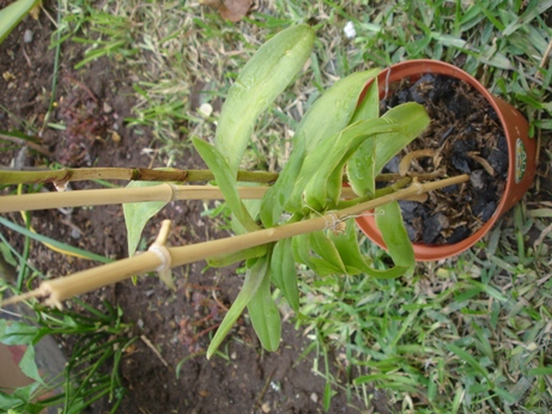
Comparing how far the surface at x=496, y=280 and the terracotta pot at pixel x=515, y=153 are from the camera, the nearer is the terracotta pot at pixel x=515, y=153.
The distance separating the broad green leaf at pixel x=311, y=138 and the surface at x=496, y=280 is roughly 0.235 metres.
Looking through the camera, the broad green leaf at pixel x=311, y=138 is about 0.567 metres away.
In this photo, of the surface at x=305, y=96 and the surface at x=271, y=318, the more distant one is the surface at x=305, y=96.
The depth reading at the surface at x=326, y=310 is 0.798 metres.
